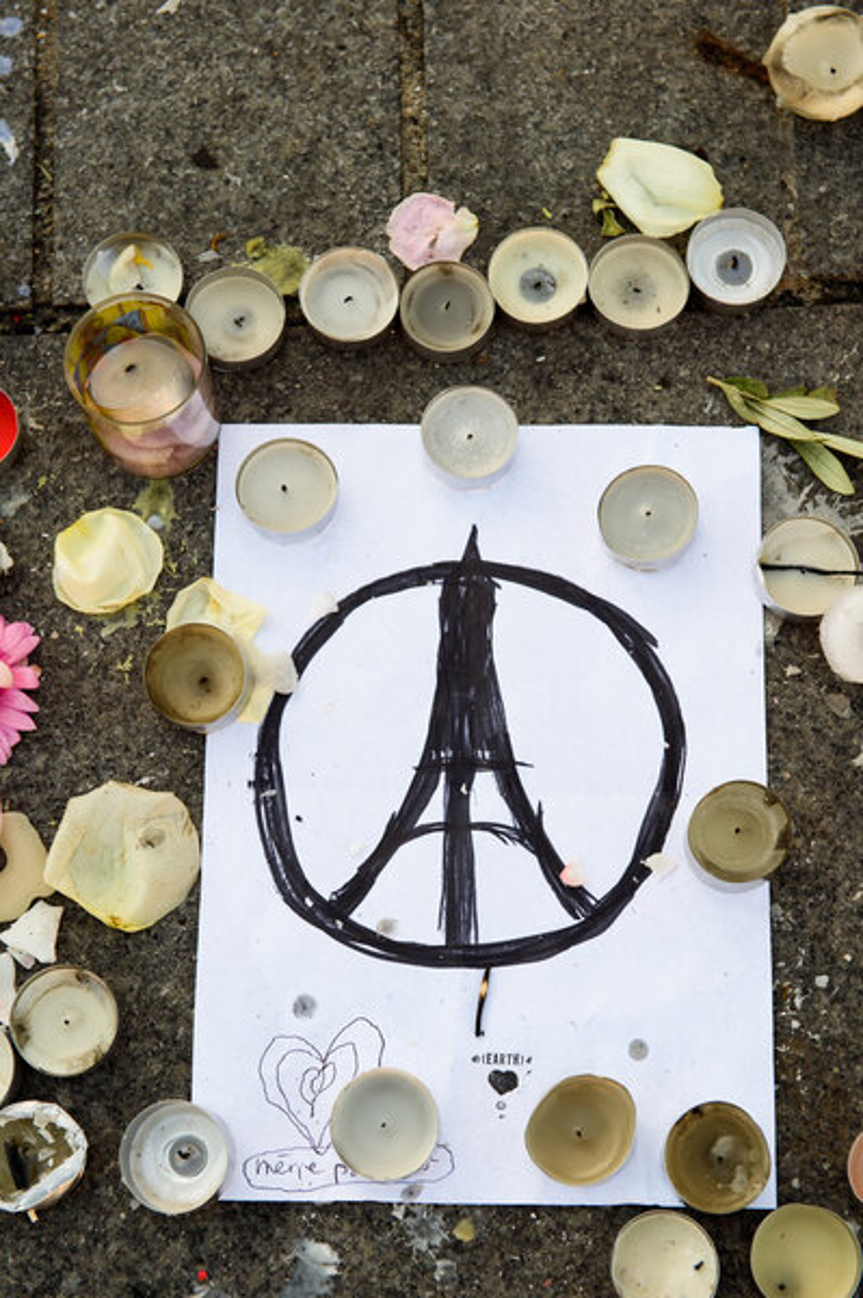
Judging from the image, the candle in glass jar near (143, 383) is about 6.9 cm long.
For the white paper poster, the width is 21.1 cm.
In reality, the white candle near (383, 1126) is 4.0 cm wide.
